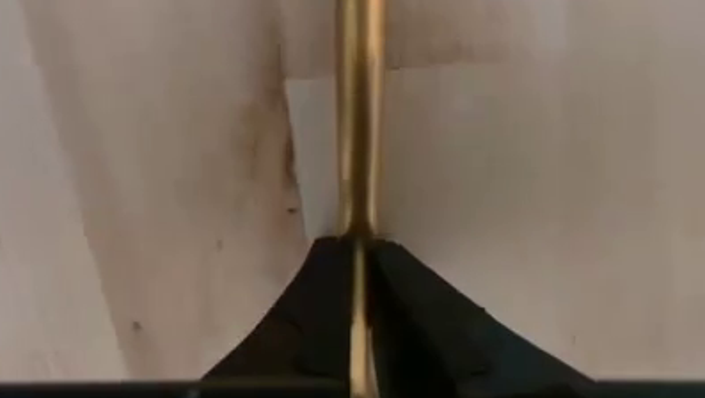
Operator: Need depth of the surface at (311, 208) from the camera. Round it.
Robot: roughly 0.10 metres
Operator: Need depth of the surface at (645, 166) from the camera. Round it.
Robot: roughly 0.09 metres
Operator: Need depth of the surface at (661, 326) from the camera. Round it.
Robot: roughly 0.11 metres
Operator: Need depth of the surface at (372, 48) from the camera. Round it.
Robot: roughly 0.09 metres
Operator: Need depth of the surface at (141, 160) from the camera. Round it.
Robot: roughly 0.10 metres
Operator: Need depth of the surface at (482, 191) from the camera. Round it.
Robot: roughly 0.10 metres
